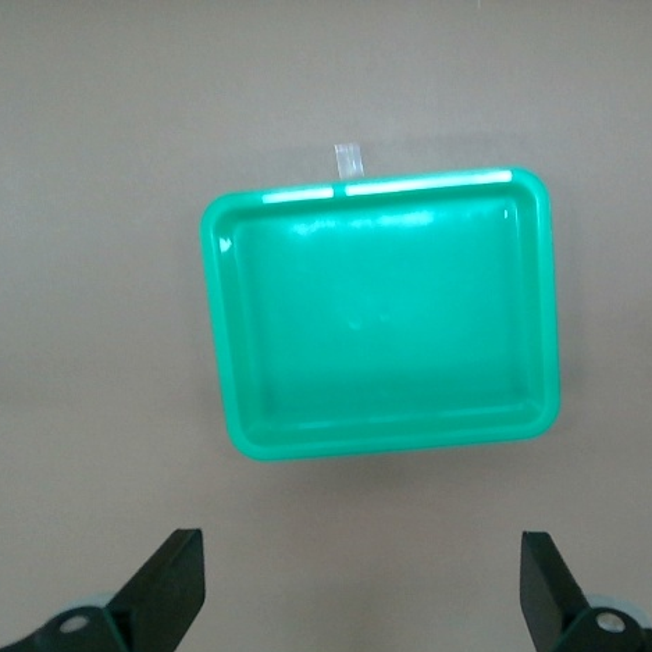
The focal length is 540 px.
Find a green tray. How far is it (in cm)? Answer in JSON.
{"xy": [381, 312], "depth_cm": 54.6}
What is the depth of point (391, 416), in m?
0.562
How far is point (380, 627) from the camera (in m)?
0.601
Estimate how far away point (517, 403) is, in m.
0.559
